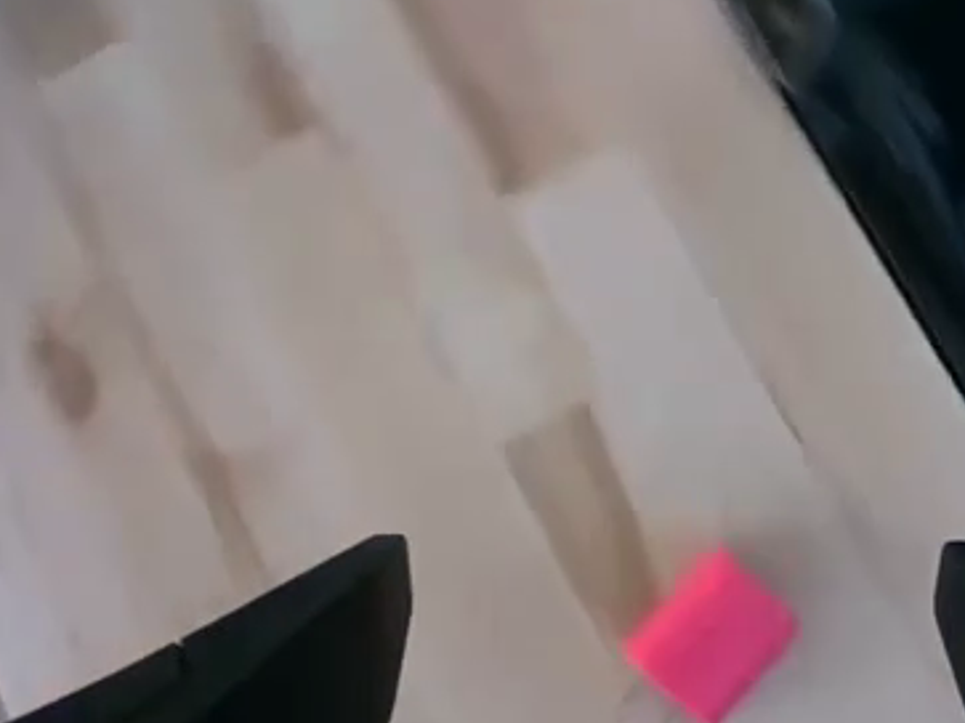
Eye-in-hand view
Tell me the distance between the camera and the pink block.
(A) 24 cm (B) 50 cm
(A) 24 cm
What gripper opening do I need for the pink block?
(A) 4 cm (B) 8 cm (C) 14 cm
(A) 4 cm
